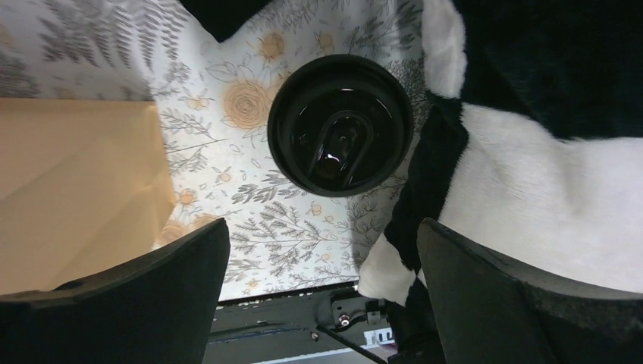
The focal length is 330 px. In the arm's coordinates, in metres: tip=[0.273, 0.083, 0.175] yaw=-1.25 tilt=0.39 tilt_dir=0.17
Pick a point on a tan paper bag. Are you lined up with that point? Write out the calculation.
Tan paper bag: pixel (88, 195)
Spot straight below the gripper: (317, 174)
Gap right in the picture ≈ -0.138 m
Gap up in the picture ≈ -0.009 m
Picture right, in the arm's axes = (cos(yaw), sin(yaw)) = (cos(-1.25), sin(-1.25)) = (0.315, -0.949)
Picture up, in the arm's axes = (-sin(yaw), cos(yaw)) = (0.949, 0.315)
Move = gap right × picture right + gap up × picture up = -0.138 × (0.315, -0.949) + (-0.009) × (0.949, 0.315) = (-0.052, 0.128) m
Goal = tip + move = (0.273, 0.083) + (-0.052, 0.128) = (0.221, 0.211) m
Length of the move = √((-0.052)² + 0.128²) = 0.138 m
Lined up (within 0.02 m)? 0.138 ≥ 0.02, so no
